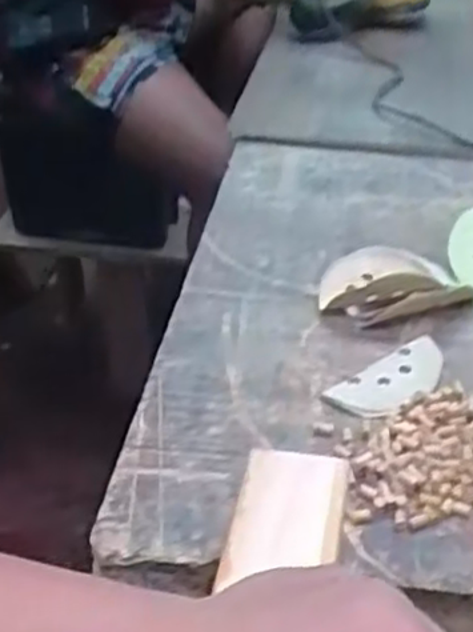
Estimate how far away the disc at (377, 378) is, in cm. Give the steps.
Endpoints: (331, 404), (436, 344)
True span ≈ 10.3 cm
Span in the image = √((436 − 331)² + (404 − 344)²) = 121 px
Focal length ≈ 870 px
Depth = focal length × true span ÷ span in the image = 870 × 10.3 ÷ 121 = 74.1 cm
